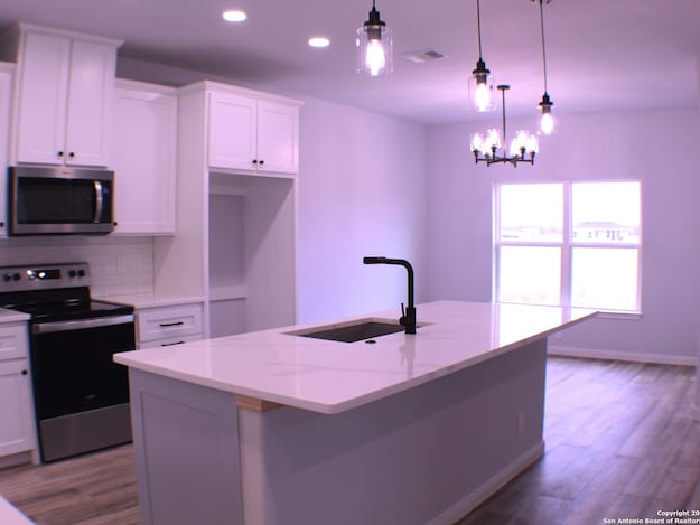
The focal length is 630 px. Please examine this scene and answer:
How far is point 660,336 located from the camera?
21.0 ft

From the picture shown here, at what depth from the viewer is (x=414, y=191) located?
24.2 feet

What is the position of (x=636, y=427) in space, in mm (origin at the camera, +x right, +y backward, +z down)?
(1979, -4334, 1137)

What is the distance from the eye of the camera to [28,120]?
12.0 ft

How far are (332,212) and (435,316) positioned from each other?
278 centimetres

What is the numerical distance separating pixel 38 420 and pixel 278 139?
2.48 m

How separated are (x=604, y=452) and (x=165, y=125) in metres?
3.57

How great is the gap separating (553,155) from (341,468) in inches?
214

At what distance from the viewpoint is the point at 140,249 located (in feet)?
15.0

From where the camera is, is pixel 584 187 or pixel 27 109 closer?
pixel 27 109

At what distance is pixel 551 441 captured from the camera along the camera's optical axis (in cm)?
401

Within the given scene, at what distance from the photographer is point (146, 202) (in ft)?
14.1

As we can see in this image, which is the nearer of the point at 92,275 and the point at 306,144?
the point at 92,275

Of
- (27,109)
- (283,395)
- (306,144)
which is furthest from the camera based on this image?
(306,144)

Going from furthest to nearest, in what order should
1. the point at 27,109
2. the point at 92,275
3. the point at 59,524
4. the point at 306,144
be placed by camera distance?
the point at 306,144 → the point at 92,275 → the point at 27,109 → the point at 59,524

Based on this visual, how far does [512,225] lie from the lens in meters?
7.30

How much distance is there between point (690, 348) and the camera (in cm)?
625

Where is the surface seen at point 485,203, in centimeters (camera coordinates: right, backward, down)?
(157, -727, -69)

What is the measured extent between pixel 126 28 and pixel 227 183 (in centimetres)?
154

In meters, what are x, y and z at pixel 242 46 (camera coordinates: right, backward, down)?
(-0.71, -4.17, -1.43)

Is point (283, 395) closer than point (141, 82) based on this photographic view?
Yes

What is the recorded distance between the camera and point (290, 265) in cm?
489

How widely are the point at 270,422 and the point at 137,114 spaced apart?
2931mm
